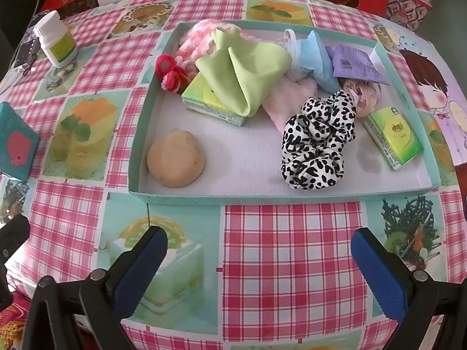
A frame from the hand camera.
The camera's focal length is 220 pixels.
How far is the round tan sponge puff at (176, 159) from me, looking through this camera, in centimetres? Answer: 16.8 cm
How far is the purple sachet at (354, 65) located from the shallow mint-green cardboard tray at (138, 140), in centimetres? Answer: 21.7 cm
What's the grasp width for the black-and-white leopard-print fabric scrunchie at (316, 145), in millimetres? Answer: 58 mm
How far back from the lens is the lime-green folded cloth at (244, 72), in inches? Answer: 6.3 in
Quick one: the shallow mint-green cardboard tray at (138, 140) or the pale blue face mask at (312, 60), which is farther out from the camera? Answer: the pale blue face mask
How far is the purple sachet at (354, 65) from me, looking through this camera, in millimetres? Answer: 195 mm
